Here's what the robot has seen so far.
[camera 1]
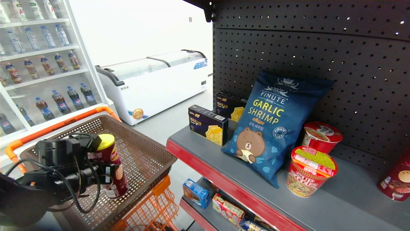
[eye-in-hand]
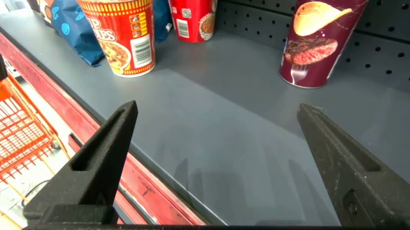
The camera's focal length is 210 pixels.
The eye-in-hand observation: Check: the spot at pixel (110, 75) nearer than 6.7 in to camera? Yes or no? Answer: no
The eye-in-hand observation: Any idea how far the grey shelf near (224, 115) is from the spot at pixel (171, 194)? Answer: They're about 4.2 in apart.
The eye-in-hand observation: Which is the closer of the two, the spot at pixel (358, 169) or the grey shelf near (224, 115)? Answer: The spot at pixel (358, 169) is in front.
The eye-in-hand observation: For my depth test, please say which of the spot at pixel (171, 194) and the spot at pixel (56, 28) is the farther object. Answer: I think the spot at pixel (56, 28).
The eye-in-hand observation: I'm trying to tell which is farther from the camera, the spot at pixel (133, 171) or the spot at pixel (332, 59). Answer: The farther one is the spot at pixel (332, 59).
